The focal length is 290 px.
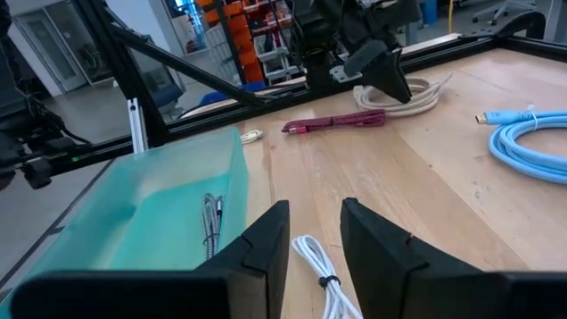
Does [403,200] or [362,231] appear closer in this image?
[362,231]

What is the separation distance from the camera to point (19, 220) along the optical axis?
2.401m

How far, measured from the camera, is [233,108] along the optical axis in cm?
63.1

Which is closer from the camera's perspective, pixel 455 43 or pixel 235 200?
pixel 235 200

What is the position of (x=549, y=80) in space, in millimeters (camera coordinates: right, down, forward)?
(389, -115, 414)

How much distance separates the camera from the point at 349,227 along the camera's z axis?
9.1cm

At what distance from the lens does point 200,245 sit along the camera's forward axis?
32.2cm

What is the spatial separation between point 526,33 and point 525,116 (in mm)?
364

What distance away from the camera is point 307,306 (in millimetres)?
228

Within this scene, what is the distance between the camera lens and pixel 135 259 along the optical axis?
32.9 cm

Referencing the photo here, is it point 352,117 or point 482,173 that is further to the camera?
point 352,117

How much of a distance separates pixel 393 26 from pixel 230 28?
226.0 cm

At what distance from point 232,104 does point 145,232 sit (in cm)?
35.0

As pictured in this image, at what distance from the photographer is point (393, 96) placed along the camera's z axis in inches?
16.70

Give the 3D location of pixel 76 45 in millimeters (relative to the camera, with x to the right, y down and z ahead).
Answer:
(-3615, -1990, 4987)

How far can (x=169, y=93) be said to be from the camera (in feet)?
10.136

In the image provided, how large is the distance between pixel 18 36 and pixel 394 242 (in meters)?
6.525

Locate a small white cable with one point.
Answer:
(322, 271)
